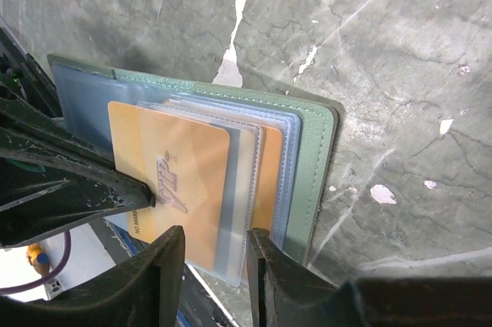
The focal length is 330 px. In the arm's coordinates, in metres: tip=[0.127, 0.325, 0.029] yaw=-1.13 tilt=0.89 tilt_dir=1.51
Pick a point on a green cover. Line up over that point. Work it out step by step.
Green cover: at (318, 117)
Where the gripper would land: (230, 225)
Offset right in the picture ≈ 0.030 m
Offset up in the picture ≈ 0.055 m
Picture right, in the arm's axes = (cos(yaw), sin(yaw)) = (cos(-1.13), sin(-1.13)) = (0.427, -0.904)
Picture up, in the arm's axes = (-sin(yaw), cos(yaw)) = (0.904, 0.427)
Move = offset right × picture right + offset up × picture up = 0.030 × (0.427, -0.904) + 0.055 × (0.904, 0.427) = (0.063, -0.004) m
Goal = tip + move = (0.127, 0.325) + (0.063, -0.004) = (0.190, 0.321) m
Length of the move = √(0.063² + (-0.004)²) = 0.063 m
Lined up to begin with (within 0.02 m)? 0.063 ≥ 0.02, so no
